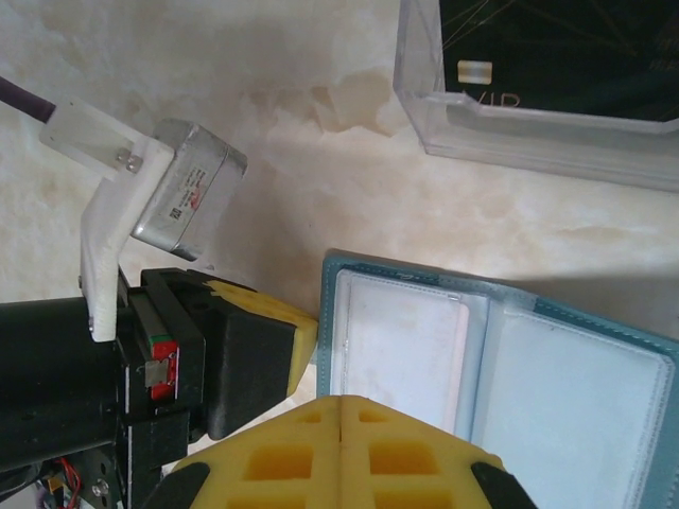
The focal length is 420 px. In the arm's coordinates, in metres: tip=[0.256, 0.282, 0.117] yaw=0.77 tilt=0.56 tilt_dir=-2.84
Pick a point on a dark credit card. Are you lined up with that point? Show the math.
Dark credit card: pixel (573, 53)
Spot straight below the gripper: (453, 299)
Error right in the picture ~ 0.038 m
Error up in the picture ~ 0.086 m
Picture right, in the arm's axes = (cos(yaw), sin(yaw)) = (cos(0.77), sin(0.77)) = (0.718, 0.696)
Picture up, in the arm's axes = (-sin(yaw), cos(yaw)) = (-0.696, 0.718)
Move = error right * picture right + error up * picture up = 0.038 * (0.718, 0.696) + 0.086 * (-0.696, 0.718) = (-0.033, 0.088) m
Goal = tip + move = (0.256, 0.282) + (-0.033, 0.088) = (0.223, 0.370) m
Distance to move = sqrt((-0.033)**2 + 0.088**2) = 0.094 m
Lined up (within 0.02 m)? 0.094 >= 0.02, so no
